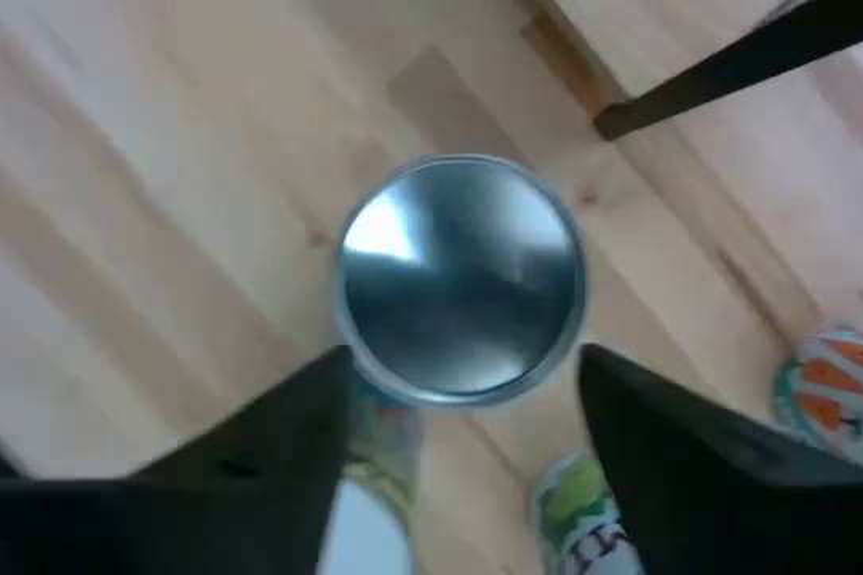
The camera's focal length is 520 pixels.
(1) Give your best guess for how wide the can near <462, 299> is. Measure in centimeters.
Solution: 7.1
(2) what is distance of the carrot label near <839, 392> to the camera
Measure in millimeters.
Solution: 194
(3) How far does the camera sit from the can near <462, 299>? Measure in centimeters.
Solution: 14.5
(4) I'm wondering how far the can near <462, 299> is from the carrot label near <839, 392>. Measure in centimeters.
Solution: 15.7
